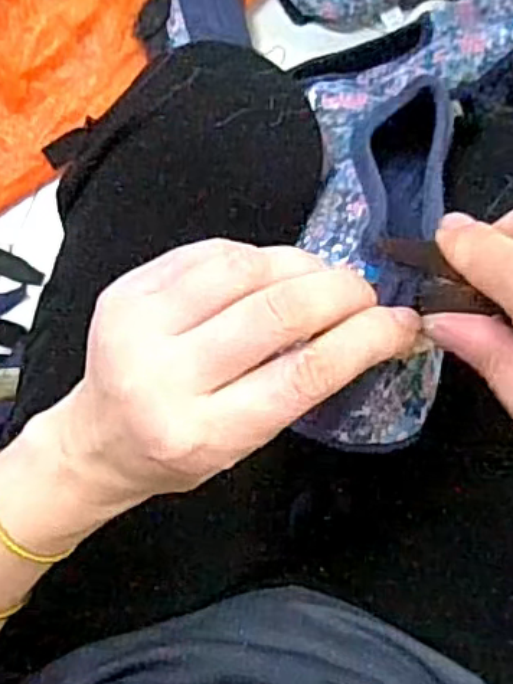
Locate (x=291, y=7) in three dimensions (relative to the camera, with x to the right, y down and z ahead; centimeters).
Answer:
(3.5, -34.6, 85.0)

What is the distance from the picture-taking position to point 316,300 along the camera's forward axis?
0.240 m

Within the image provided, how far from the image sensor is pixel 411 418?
0.307 m

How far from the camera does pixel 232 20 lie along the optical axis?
32.28 inches

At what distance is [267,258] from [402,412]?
0.296 ft

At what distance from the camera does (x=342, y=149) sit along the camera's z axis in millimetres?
387

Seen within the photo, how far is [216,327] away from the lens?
23.5 centimetres

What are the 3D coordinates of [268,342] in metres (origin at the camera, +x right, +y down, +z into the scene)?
(0.003, 0.000, 0.235)

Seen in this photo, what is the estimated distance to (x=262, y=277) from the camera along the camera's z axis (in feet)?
0.797

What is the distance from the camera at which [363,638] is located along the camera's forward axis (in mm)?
409

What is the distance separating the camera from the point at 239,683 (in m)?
0.362

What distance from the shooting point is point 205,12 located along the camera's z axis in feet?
2.638

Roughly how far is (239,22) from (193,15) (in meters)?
0.053

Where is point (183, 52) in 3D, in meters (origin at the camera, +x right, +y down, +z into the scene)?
(-0.034, -0.131, 0.369)
